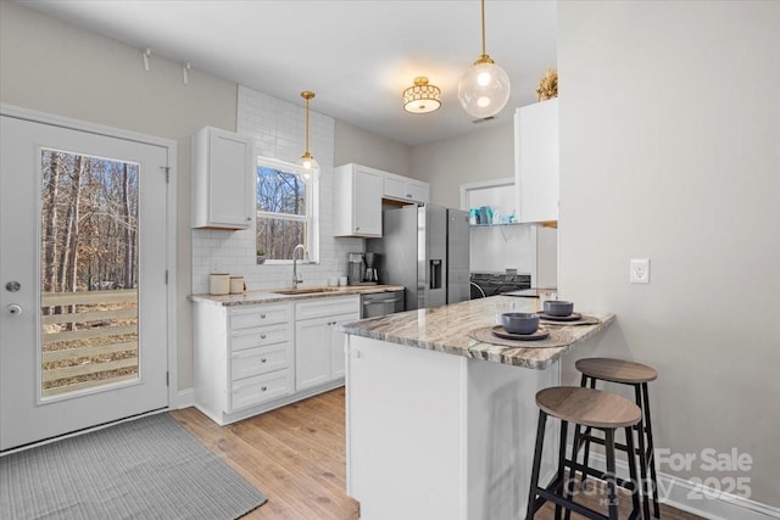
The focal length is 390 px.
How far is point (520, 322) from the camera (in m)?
1.420
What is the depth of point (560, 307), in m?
1.851
